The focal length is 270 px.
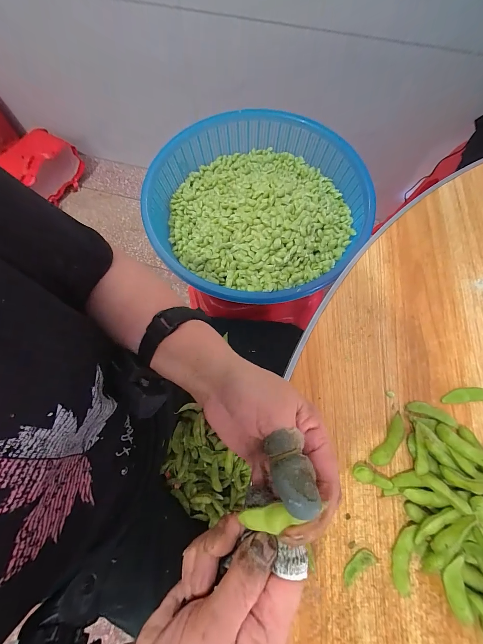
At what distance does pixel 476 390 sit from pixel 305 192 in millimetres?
387

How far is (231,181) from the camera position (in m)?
0.521

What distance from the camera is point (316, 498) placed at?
0.502 ft

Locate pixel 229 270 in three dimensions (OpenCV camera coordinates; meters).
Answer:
(-0.021, -0.088, 0.465)

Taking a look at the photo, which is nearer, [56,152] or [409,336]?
[409,336]

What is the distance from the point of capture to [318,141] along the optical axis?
550 mm

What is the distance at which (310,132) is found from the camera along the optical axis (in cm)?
54.3

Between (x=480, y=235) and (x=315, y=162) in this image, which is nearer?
(x=480, y=235)

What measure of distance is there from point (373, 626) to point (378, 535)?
6.0cm

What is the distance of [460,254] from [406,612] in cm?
34.1

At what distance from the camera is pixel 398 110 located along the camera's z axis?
1113 millimetres

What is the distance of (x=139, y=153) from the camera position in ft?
3.910

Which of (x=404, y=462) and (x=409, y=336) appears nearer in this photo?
(x=404, y=462)

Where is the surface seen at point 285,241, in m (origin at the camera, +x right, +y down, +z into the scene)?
(0.070, -0.127, 0.433)

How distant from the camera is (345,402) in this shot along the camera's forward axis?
26.6 centimetres

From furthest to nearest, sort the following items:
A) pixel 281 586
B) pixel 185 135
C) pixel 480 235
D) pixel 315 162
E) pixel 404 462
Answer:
1. pixel 315 162
2. pixel 185 135
3. pixel 480 235
4. pixel 404 462
5. pixel 281 586

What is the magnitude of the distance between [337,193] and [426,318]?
369mm

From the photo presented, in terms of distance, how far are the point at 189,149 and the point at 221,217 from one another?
17.9 cm

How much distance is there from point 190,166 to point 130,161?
2.769 ft

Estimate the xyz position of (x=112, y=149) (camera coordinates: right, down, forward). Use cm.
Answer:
(-56.7, -76.0, 120.8)

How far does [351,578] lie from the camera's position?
0.219m

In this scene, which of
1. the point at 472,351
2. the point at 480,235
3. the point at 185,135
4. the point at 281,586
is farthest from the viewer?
the point at 185,135

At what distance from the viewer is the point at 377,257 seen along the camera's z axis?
312 mm
